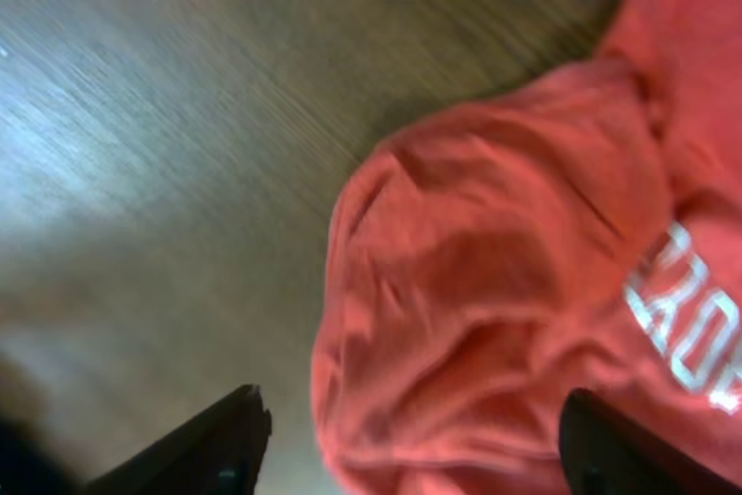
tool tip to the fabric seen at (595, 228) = 5 inches
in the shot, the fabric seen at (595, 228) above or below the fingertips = above
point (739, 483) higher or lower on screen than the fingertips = lower
